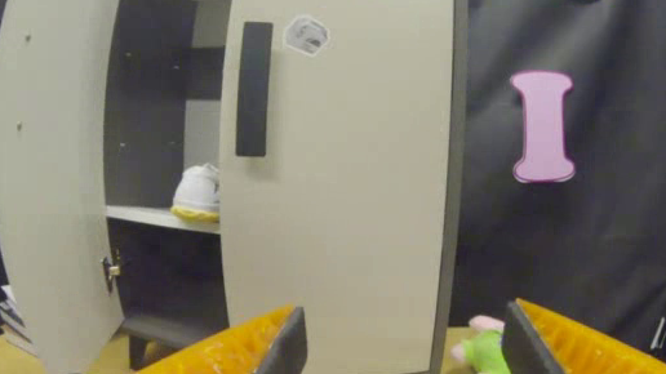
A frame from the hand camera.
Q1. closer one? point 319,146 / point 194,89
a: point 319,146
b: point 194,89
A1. a

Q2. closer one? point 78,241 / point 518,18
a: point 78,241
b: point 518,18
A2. a

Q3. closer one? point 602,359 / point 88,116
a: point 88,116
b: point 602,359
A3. b

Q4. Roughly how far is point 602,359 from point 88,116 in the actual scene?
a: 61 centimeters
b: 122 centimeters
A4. a

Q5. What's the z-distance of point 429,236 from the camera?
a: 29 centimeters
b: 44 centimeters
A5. b

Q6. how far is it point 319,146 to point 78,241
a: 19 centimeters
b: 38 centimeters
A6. b

